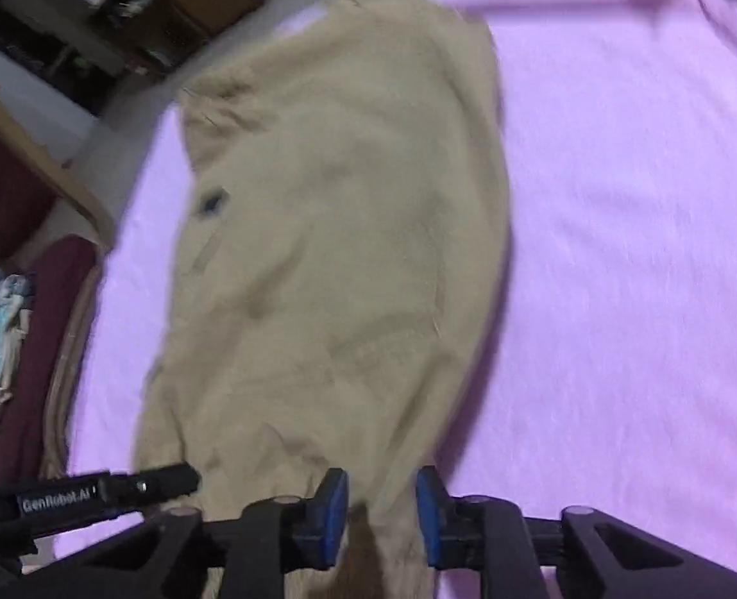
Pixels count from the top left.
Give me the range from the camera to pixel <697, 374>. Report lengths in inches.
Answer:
6.1 in
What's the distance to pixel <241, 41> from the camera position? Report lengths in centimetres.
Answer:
188.3 cm
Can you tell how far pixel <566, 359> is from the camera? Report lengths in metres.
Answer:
0.190 m
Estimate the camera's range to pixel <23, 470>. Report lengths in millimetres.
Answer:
413 mm
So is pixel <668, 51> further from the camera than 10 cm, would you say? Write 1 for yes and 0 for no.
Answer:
1
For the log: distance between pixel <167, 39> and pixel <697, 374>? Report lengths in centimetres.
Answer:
267.3 cm
